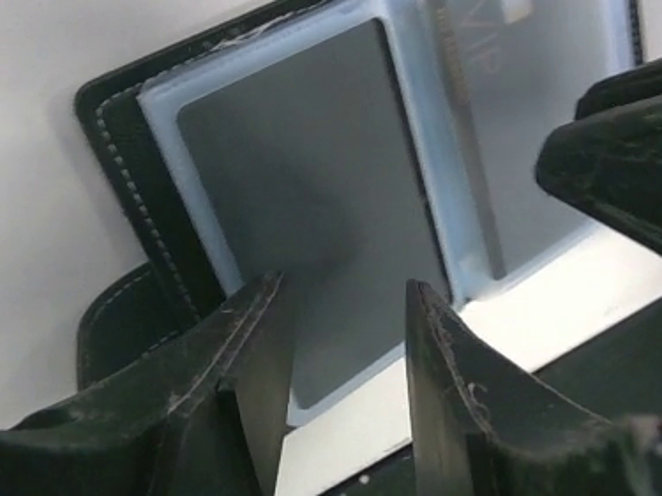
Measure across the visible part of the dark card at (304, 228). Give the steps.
True span ≈ 5.0 cm
Edge pixels: (236, 258), (419, 179)
Apparent span = √((419 − 236)² + (258 − 179)²) = 199 px
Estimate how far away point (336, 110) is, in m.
0.157
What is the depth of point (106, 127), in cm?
13.5
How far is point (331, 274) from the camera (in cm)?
17.0
